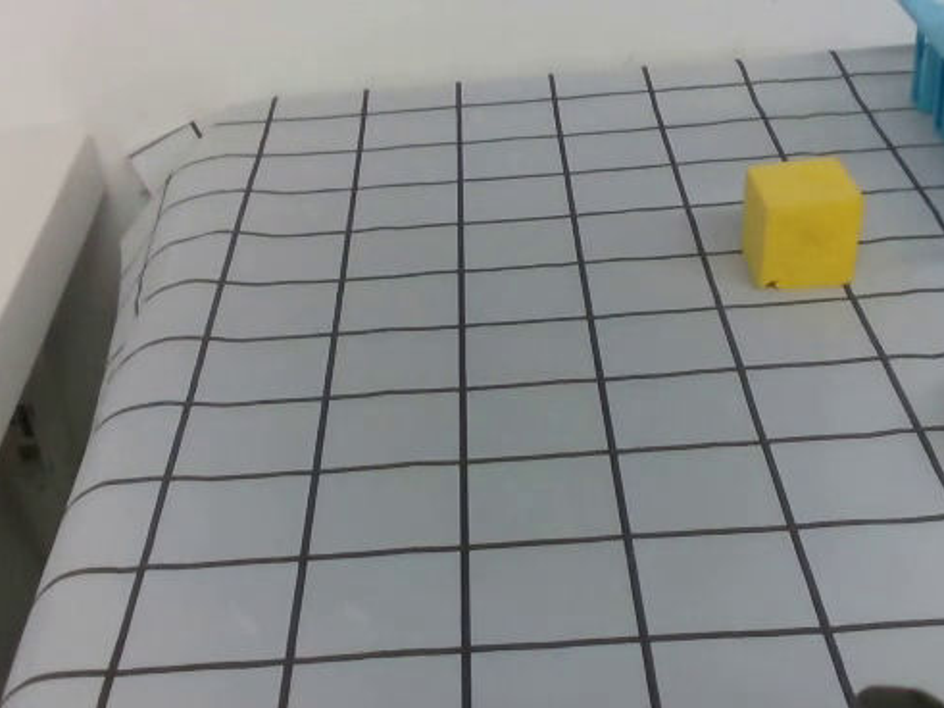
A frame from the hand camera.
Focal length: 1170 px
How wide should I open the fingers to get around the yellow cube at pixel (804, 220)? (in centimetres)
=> 4.6 centimetres
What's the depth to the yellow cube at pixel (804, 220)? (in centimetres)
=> 44.9 centimetres
